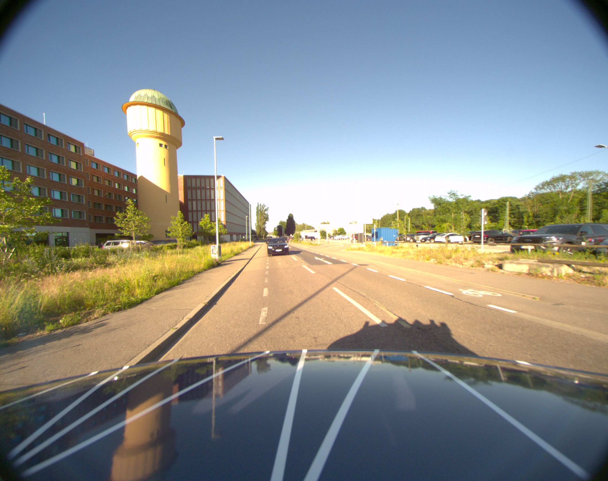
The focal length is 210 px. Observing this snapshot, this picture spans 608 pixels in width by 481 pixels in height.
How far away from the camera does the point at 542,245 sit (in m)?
10.0

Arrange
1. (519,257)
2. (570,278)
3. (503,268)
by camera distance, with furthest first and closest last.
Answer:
(519,257)
(503,268)
(570,278)

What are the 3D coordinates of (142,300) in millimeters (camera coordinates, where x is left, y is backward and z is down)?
(4545, -5979, 1619)

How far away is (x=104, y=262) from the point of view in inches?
411

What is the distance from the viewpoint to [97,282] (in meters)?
7.26

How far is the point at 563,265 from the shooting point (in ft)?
22.8

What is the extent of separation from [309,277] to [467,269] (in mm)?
7261

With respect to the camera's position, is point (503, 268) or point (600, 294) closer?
point (600, 294)

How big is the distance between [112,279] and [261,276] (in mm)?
5398

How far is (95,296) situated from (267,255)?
1673 cm

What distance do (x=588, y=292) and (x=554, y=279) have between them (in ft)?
4.46

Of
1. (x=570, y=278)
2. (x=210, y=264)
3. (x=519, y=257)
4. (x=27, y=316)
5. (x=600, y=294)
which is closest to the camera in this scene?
(x=27, y=316)

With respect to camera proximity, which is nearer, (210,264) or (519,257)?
(519,257)

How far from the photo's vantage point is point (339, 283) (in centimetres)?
775

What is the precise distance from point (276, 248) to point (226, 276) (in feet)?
29.7

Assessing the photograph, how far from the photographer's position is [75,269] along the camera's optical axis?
986 centimetres

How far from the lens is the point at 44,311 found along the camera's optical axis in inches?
184

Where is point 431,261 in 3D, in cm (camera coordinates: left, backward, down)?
(-728, -1233, 109)

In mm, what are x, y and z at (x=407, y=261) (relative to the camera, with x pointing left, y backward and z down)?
(-6410, -13428, 1164)

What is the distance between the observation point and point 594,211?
7216 centimetres

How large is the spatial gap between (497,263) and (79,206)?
193 ft

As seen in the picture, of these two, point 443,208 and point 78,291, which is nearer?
point 78,291

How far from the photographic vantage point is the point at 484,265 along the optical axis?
9608mm
